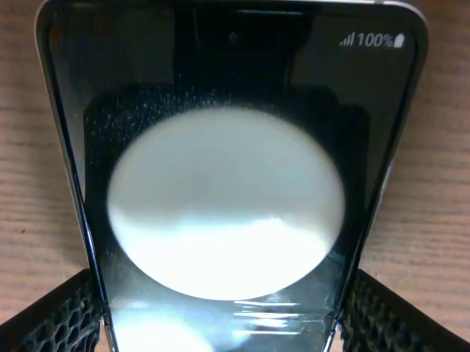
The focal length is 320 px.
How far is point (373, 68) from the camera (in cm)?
6.0
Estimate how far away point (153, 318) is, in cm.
9.4
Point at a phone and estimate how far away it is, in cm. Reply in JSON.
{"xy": [313, 63], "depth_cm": 5.9}
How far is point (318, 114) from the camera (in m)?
0.06
